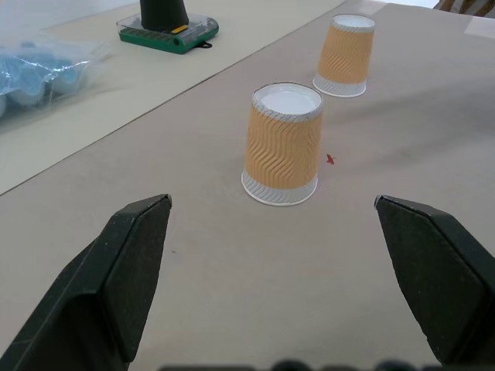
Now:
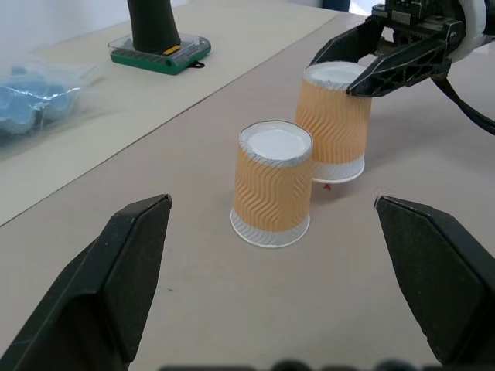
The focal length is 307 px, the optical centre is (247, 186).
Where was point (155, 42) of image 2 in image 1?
[164, 21]
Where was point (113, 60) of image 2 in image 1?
[121, 39]
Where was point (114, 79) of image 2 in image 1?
[122, 58]
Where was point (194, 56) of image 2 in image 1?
[202, 36]
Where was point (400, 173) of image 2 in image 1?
[409, 148]
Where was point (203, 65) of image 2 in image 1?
[211, 45]
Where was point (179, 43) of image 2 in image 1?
[187, 23]
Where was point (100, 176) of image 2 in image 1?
[109, 147]
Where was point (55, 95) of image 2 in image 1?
[64, 67]
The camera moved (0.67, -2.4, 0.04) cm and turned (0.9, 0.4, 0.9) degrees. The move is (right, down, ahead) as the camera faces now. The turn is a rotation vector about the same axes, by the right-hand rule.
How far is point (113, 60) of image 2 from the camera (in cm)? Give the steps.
Same point in image 1: (121, 39)
Lens distortion: small
Without the rotation = (121, 39) rotated by (-0.9, -0.4, -0.9) degrees = (117, 46)
Parallax in y = 46 - 60 = -14 px
Pixels from centre = 46 - 186 = -140 px
Depth = (focal length × move down - pixels from centre × move ahead) / parallax = (307 × (-2.4) - (-140) × 0.04) / (-14) = (-736.8 - (-5.6)) / (-14) = -731.2 / (-14) = 52.2 cm
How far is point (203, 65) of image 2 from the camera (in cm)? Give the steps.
Same point in image 1: (211, 45)
Lens distortion: small
Without the rotation = (211, 45) rotated by (-0.9, -0.4, -0.9) degrees = (207, 51)
Parallax in y = 51 - 65 = -14 px
Pixels from centre = 51 - 186 = -135 px
Depth = (focal length × move down - pixels from centre × move ahead) / parallax = (307 × (-2.4) - (-135) × 0.04) / (-14) = (-736.8 - (-5.4)) / (-14) = -731.4 / (-14) = 52.2 cm
